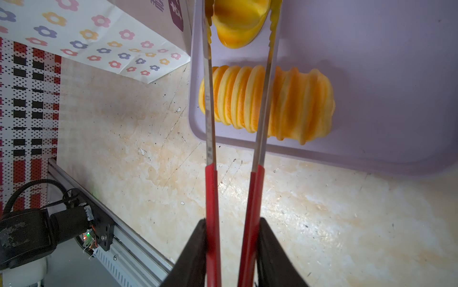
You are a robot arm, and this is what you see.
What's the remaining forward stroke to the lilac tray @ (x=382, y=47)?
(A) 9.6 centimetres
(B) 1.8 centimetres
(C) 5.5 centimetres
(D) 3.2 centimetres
A
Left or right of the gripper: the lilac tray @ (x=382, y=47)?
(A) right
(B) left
A
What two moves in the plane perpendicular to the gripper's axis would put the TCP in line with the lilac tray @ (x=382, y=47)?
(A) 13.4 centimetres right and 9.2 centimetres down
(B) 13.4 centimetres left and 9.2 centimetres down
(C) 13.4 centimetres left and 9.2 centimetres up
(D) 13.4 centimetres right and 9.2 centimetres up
D
